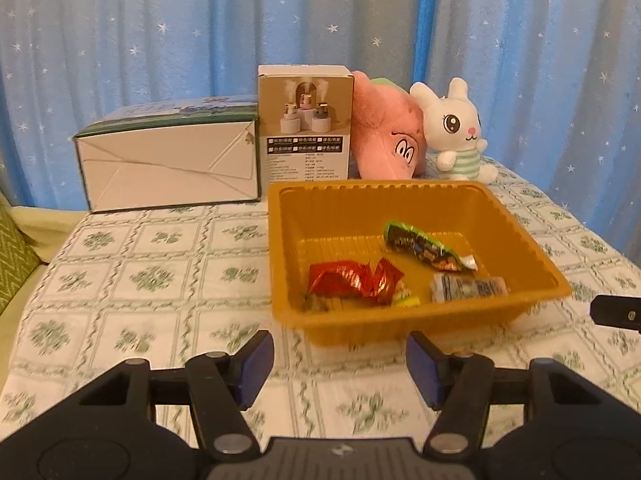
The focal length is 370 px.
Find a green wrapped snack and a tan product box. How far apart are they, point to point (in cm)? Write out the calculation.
Green wrapped snack: pixel (420, 244), depth ≈ 40.5 cm
Tan product box: pixel (306, 124), depth ≈ 50.1 cm
Offset across the image ≈ 21.9 cm
Depth offset = 50.1 - 40.5 = 9.6 cm
Total distance = √(offset across the image² + depth offset²) = √(21.9² + 9.6²) = 23.9 cm
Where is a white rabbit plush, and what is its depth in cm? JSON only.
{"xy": [455, 133], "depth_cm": 52.6}
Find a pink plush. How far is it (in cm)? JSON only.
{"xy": [391, 133], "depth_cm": 54.7}
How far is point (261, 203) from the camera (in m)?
0.52
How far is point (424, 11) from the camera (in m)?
0.61
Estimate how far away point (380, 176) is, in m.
0.53
